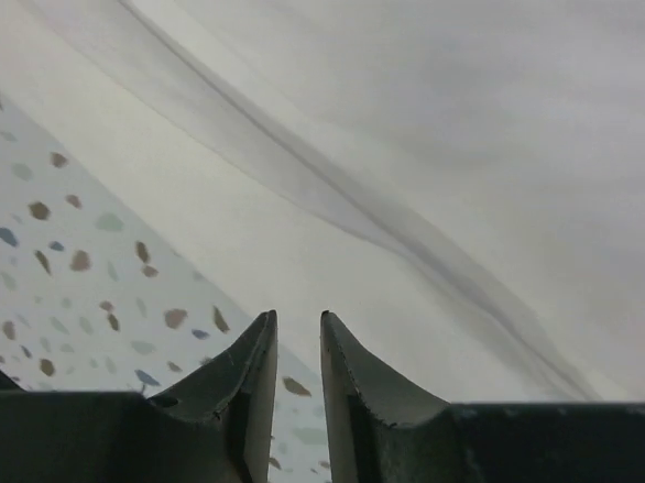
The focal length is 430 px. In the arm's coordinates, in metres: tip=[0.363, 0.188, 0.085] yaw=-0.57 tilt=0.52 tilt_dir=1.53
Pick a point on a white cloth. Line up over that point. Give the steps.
White cloth: pixel (477, 127)
Where the gripper would land: (341, 244)
Offset right in the image ≈ 0.055 m
Offset up in the image ≈ 0.058 m
Image right, in the arm's axes = (cos(yaw), sin(yaw)) = (cos(-0.57), sin(-0.57)) = (0.842, -0.540)
Image up, in the arm's axes = (-sin(yaw), cos(yaw)) = (0.540, 0.842)
Move = offset right × image right + offset up × image up = 0.055 × (0.842, -0.540) + 0.058 × (0.540, 0.842) = (0.078, 0.019) m
New position = tip + move = (0.363, 0.188) + (0.078, 0.019) = (0.441, 0.207) m
Length of the move = √(0.078² + 0.019²) = 0.080 m
Lined up already (within 0.02 m)? 0.080 ≥ 0.02, so no
